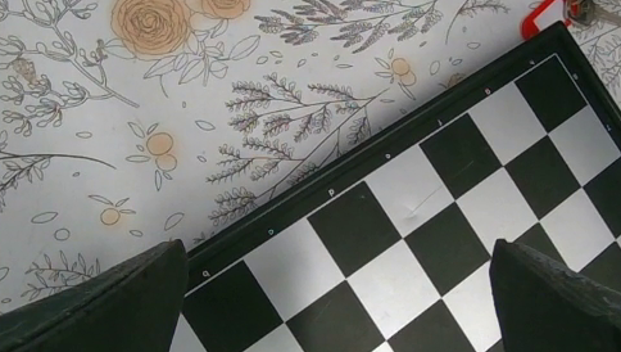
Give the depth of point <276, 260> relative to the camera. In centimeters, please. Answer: 26.0 centimeters
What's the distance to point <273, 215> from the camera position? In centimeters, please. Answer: 26.4 centimeters
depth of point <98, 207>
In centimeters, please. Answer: 26.9 centimeters
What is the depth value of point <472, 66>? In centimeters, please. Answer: 32.6 centimeters
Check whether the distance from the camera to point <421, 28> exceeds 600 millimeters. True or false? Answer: False
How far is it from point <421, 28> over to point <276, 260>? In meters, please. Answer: 0.162 meters
